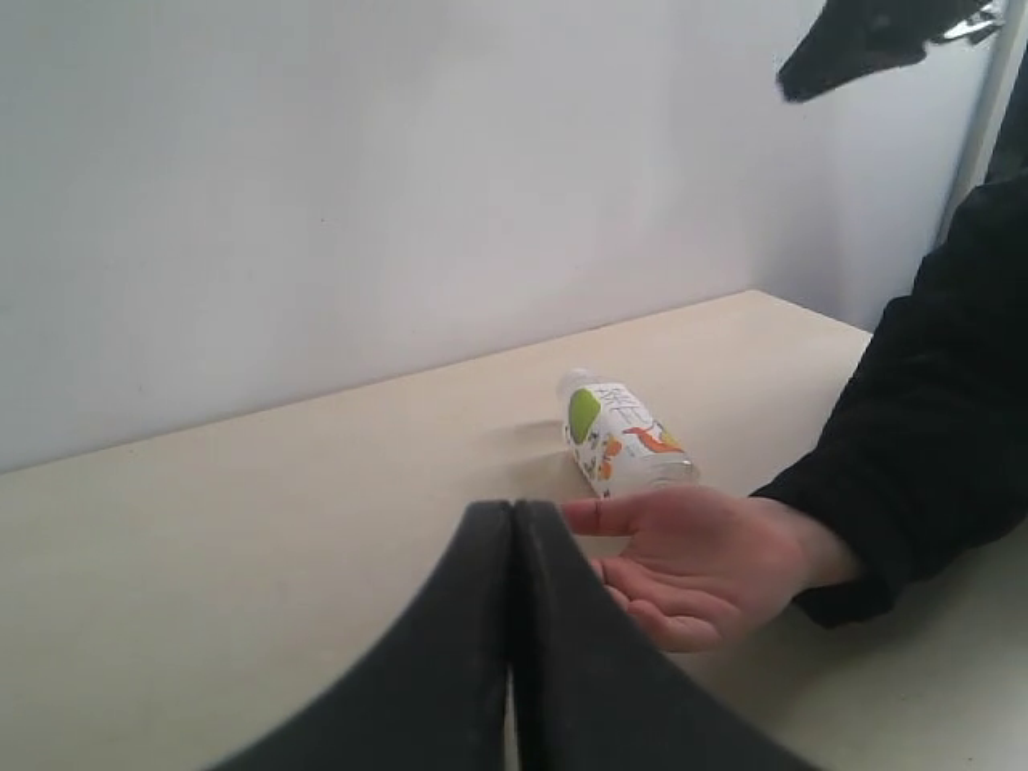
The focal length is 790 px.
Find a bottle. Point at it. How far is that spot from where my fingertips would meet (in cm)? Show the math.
Where the fingertips would meet: at (521, 560), depth ≈ 12.0 cm
Bottle: at (619, 434), depth ≈ 58.1 cm
Ahead = object depth - fingertip depth = 58.1 - 12.0 = 46.1 cm
Right of the fingertips ≈ 7.8 cm
Down from the fingertips ≈ 3.0 cm
Total distance = √(ahead² + right² + down²) = √(46.1² + 7.8² + 3.0²) = 46.9 cm
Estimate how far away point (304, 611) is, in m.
0.48
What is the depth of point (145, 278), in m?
0.60
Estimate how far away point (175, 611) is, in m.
0.47
